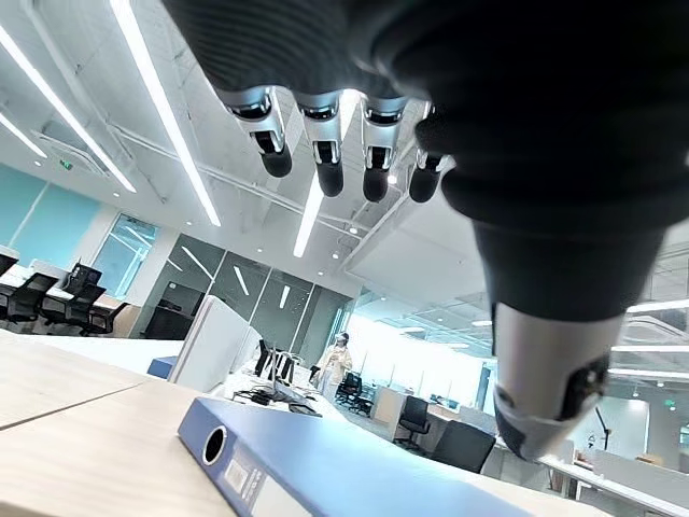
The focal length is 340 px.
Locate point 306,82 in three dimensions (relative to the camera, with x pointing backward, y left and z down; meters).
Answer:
(-0.081, 0.011, -0.047)

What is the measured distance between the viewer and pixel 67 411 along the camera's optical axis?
0.871ft

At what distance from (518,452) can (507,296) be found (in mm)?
63

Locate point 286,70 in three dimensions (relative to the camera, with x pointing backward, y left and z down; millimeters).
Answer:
(-78, 15, -48)

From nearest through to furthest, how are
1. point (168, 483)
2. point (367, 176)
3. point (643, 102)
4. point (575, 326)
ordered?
point (643, 102), point (575, 326), point (367, 176), point (168, 483)

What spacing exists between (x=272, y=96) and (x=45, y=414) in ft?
0.942

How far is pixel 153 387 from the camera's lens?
17.36 inches

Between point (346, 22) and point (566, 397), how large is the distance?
91 mm

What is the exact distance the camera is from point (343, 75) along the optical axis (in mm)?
78

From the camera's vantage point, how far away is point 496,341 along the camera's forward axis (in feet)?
0.266

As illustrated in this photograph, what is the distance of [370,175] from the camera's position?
0.176 meters

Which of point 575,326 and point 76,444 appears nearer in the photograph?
point 575,326

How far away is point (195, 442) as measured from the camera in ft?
0.903

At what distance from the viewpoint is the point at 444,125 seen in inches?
2.35

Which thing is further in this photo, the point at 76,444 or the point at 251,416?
the point at 251,416

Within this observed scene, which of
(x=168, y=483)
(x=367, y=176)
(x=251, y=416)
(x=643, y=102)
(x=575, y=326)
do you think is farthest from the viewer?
(x=251, y=416)

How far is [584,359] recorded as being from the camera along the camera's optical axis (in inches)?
2.83

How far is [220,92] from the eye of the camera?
0.091 metres

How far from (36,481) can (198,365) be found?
0.643 meters

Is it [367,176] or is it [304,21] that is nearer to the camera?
[304,21]

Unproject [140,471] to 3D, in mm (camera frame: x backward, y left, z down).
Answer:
(-216, 136, 124)

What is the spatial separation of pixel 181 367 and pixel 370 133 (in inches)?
25.76
